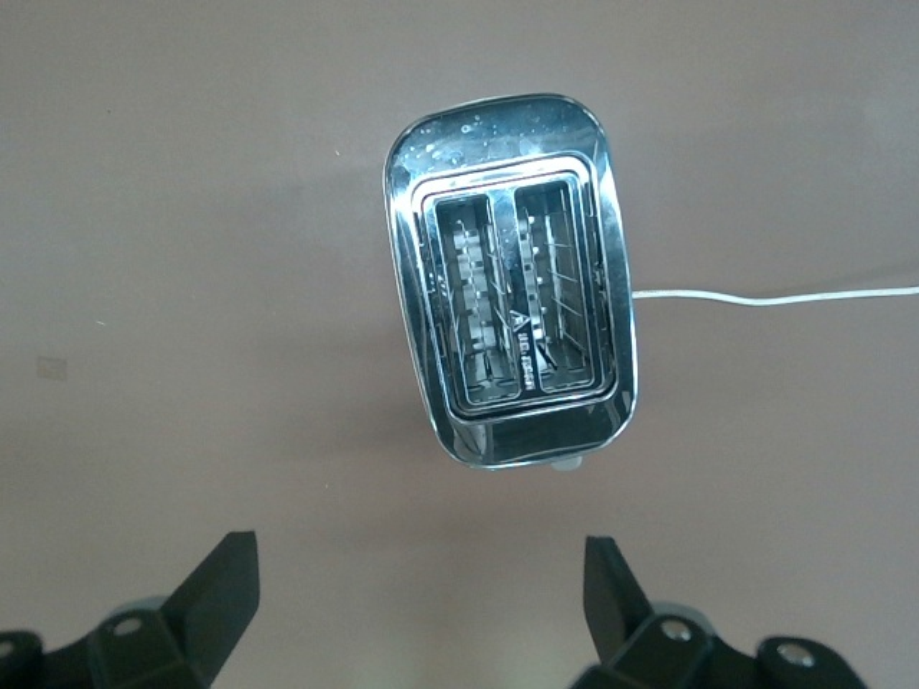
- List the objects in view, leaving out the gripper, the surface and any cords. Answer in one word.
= Toaster
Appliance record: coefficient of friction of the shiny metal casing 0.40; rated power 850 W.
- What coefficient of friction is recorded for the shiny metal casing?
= The recorded coefficient of friction for the casing is 0.40.
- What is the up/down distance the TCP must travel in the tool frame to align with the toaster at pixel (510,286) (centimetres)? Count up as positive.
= 7.5
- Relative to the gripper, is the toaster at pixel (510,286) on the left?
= Nope.
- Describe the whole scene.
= A shiny metal two-slot appliance is seen from above on a plain greyish-brown surface, with a white cord running off to the right. Two black gripper fingers reach in from the bottom corners, and nothing is held between them.
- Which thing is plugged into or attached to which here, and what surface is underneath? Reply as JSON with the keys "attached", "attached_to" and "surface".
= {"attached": "white cord", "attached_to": "toaster", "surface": "plain greyish-brown surface"}
